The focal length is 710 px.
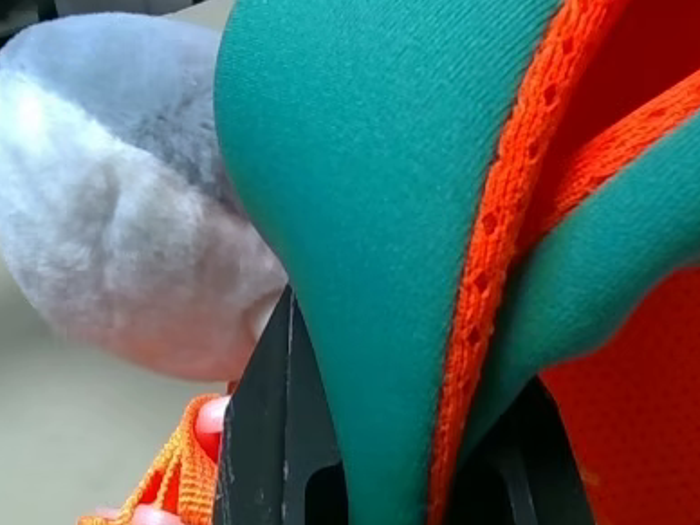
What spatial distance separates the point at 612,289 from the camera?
0.067 metres

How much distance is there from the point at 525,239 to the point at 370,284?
16mm

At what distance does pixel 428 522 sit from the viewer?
0.075 meters

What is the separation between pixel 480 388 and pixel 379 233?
0.062 ft

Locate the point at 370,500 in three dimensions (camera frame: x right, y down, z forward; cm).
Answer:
(0.2, 2.5, 7.5)

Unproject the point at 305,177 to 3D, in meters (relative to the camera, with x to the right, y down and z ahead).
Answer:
(-0.005, -0.009, 0.075)

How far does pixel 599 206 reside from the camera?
0.067 m

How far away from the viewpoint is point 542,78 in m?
0.065

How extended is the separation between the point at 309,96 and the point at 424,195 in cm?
1.7

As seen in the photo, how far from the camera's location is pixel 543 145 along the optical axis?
2.59 inches

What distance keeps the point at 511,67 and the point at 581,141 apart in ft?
0.037

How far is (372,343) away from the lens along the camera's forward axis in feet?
0.241

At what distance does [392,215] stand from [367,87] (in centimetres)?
1.3

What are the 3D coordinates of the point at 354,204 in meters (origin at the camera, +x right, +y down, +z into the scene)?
(0.000, -0.006, 0.072)

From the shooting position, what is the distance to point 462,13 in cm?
6.8

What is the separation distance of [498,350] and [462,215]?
1.5 centimetres

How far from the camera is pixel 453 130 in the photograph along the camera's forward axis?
0.067 metres

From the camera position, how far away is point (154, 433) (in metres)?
0.317
